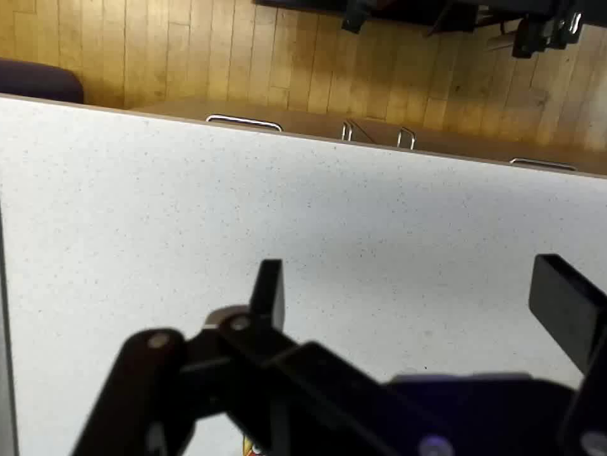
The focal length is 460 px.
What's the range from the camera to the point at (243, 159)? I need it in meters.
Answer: 0.53 m.
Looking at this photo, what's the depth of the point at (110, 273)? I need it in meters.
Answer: 0.57 m.
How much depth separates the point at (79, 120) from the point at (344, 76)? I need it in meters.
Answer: 0.80 m.
